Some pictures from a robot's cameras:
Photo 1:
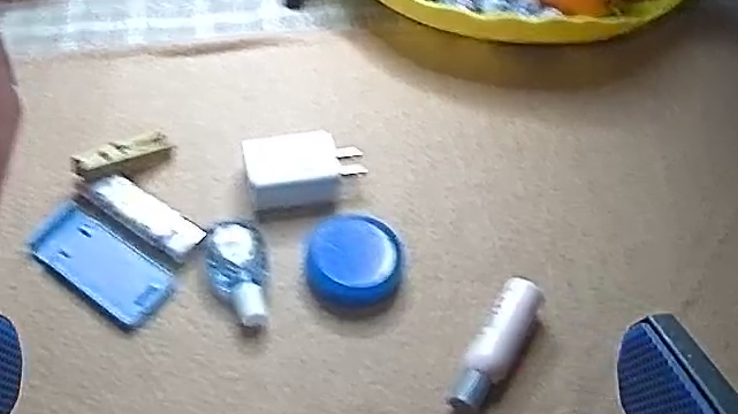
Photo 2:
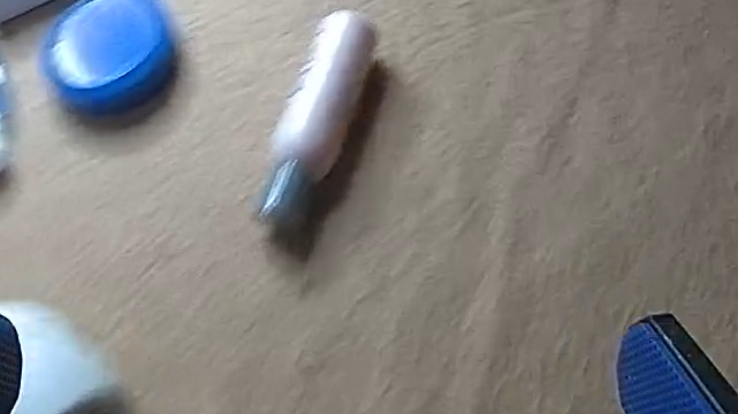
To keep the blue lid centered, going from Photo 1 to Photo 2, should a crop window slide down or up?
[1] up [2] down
1
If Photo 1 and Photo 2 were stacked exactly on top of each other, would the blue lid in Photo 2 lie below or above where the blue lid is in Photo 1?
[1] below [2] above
2
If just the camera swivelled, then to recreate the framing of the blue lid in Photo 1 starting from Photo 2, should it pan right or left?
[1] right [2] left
2
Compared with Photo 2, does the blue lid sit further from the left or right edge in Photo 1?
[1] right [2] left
2
